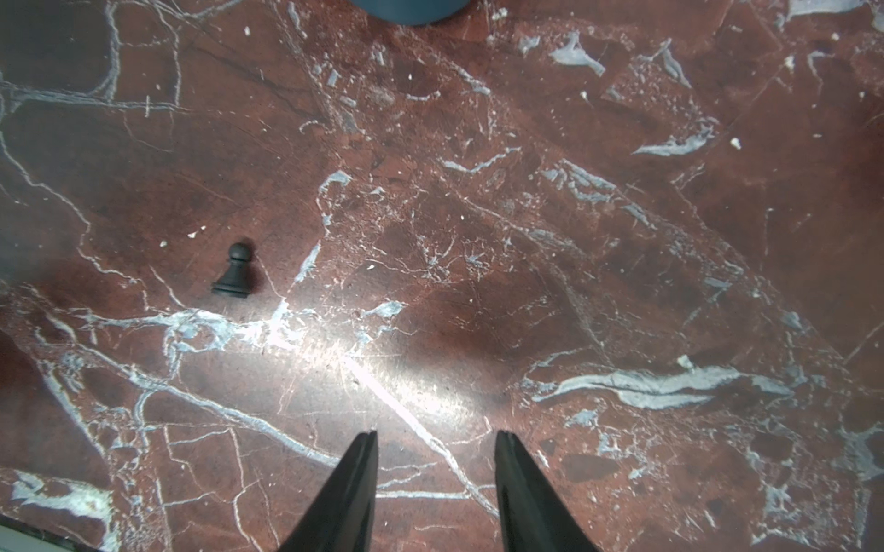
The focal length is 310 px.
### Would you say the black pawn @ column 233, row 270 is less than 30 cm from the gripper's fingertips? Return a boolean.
True

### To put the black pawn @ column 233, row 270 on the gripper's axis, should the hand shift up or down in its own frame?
Up

